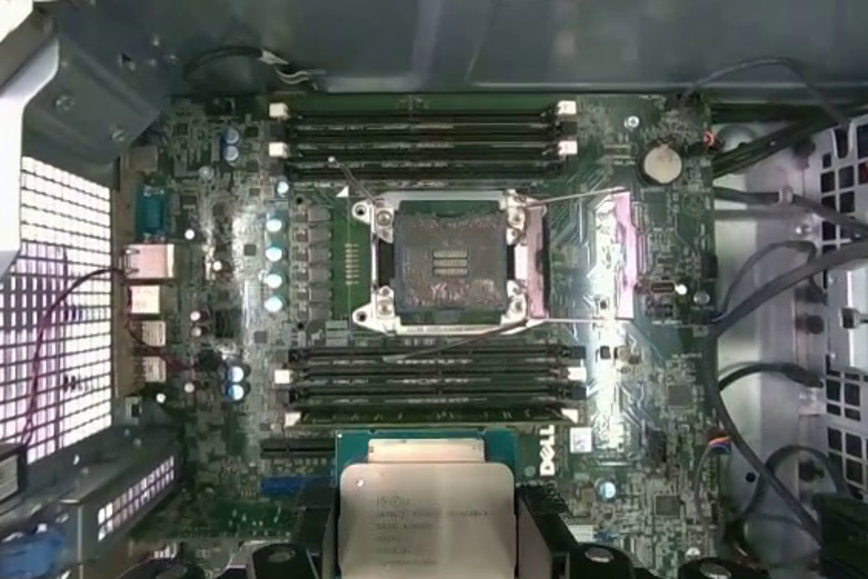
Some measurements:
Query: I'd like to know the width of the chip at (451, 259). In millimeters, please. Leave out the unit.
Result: 58
